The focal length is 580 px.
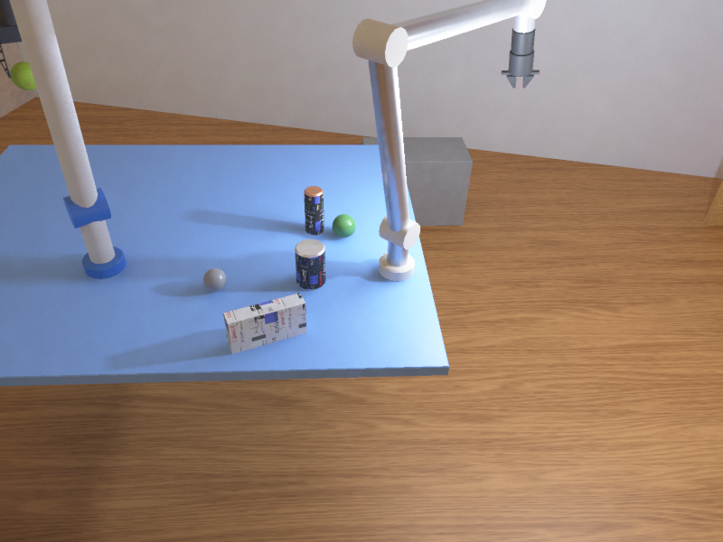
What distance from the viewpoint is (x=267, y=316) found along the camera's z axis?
1267 mm

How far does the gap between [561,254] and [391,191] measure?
1.75m

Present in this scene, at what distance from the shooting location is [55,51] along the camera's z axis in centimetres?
111.4

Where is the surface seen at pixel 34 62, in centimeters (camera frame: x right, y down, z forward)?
(-62.0, -39.5, 110.8)

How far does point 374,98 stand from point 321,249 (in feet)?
1.34

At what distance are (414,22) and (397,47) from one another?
10.1 cm

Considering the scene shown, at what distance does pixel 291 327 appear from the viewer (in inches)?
51.81

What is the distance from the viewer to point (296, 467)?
6.154ft

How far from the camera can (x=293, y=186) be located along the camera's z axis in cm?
185.9

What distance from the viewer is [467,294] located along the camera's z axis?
8.433 feet

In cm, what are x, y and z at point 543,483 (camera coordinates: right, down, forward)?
(57.8, 67.6, 185.6)

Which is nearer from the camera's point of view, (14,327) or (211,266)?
(14,327)

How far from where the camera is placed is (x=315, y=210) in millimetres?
1596

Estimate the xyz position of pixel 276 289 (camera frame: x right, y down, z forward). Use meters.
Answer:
(-0.214, 0.046, 1.464)

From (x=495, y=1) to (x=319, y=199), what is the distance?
0.65m

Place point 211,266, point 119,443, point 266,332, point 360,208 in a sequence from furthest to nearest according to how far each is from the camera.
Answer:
point 119,443 > point 360,208 > point 211,266 > point 266,332

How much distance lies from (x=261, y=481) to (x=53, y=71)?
1.29 metres

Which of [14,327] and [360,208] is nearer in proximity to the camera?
[14,327]

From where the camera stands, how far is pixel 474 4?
1.29m

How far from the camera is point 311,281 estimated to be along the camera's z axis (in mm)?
1443

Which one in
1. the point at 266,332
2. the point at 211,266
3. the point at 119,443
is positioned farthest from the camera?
the point at 119,443

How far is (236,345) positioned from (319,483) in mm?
764
